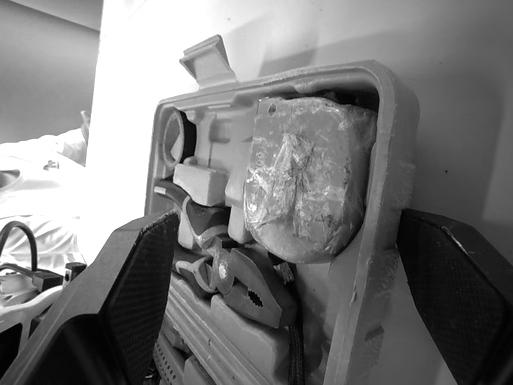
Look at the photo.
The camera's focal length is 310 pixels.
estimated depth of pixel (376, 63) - 85 mm
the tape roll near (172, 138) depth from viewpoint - 217 mm
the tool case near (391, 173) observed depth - 82 mm
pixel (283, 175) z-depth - 106 mm
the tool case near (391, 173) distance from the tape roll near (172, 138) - 169 mm
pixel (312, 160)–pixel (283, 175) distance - 13 mm
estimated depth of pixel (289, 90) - 122 mm
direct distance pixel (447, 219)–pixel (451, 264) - 15 mm
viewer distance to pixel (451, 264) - 68 mm
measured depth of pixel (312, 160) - 97 mm
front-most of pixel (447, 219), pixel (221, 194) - Pixel (447, 219)
